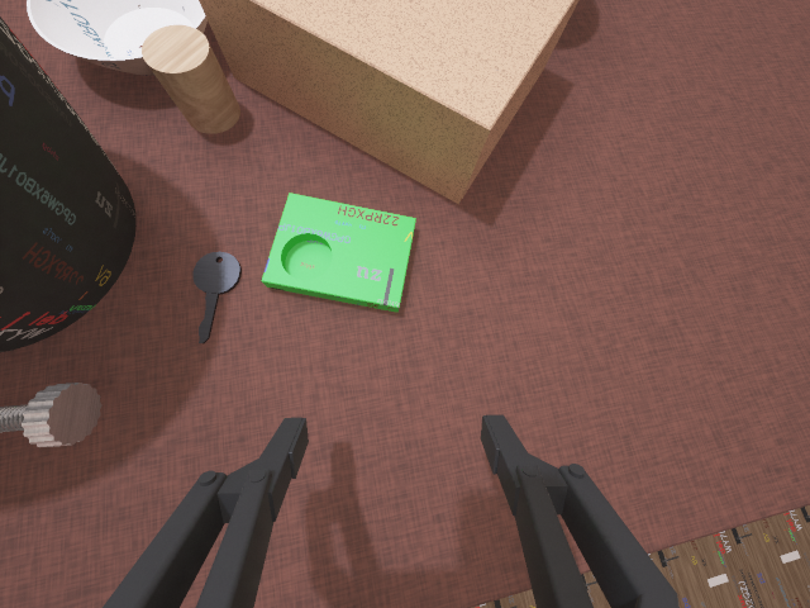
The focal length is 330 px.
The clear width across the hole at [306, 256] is 0.029 m.
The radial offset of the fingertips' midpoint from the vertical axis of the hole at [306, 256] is 0.104 m.
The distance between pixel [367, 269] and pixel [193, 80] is 0.145 m.
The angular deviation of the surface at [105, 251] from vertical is 14°.
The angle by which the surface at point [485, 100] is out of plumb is 90°.
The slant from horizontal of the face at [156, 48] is 0°.
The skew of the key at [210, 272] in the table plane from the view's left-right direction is 77°.
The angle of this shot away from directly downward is 16°.
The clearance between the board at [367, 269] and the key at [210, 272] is 0.017 m.
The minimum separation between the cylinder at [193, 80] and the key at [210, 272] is 0.088 m.
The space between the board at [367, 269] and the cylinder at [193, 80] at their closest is 0.072 m.
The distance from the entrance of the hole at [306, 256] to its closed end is 0.009 m.
